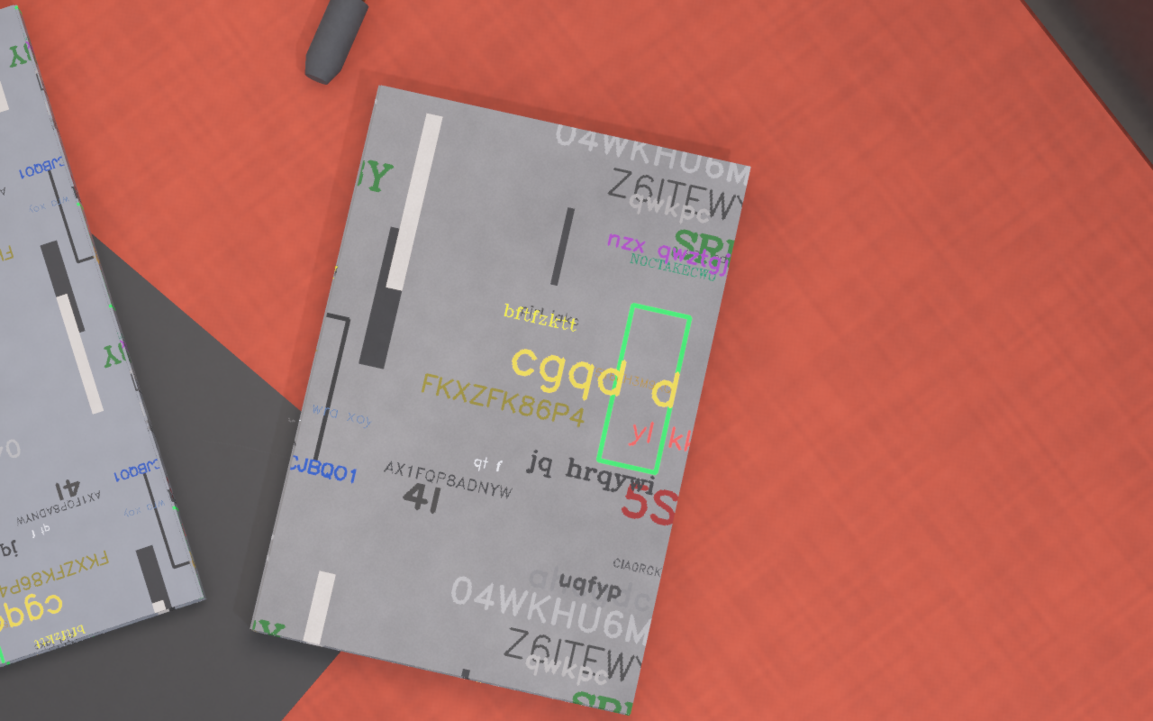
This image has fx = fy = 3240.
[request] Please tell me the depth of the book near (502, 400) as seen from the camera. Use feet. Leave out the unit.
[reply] 4.0
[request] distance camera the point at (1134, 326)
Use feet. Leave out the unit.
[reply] 4.1
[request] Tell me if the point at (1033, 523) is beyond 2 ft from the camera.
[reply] Yes.
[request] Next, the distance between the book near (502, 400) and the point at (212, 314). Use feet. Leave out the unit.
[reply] 0.4
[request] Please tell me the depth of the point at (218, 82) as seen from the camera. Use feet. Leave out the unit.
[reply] 4.1
